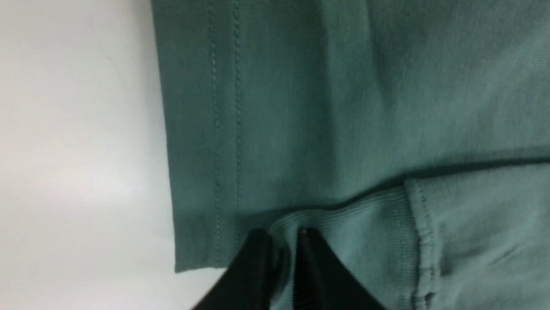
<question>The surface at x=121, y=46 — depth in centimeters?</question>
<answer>11.3 cm</answer>
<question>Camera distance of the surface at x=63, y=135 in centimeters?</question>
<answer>12.6 cm</answer>
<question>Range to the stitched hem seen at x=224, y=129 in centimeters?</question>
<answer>11.6 cm</answer>
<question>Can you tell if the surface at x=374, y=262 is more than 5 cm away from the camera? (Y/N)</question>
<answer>Y</answer>
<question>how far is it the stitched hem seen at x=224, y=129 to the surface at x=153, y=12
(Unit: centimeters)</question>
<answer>3.7 cm</answer>
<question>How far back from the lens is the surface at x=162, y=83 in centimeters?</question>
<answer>11.3 cm</answer>
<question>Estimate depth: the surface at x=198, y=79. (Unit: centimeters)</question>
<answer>11.1 cm</answer>
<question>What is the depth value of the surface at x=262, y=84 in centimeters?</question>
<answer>11.0 cm</answer>
